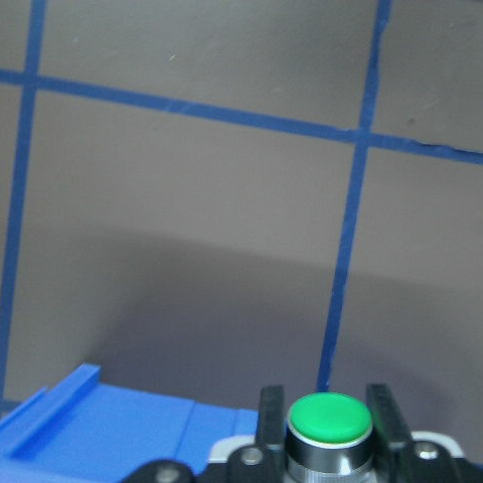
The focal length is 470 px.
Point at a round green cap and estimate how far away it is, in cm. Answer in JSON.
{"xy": [333, 418], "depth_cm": 14.4}
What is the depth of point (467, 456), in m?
0.36
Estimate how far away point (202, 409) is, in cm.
34.3
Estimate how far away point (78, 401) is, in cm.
31.4
